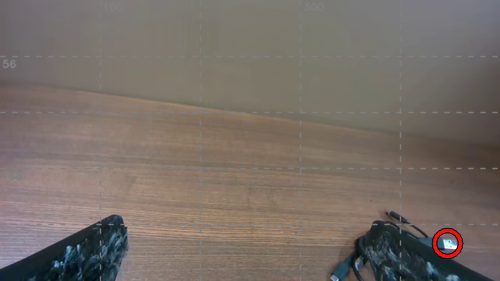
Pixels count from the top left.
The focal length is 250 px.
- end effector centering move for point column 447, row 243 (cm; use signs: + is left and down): (-24, 18)
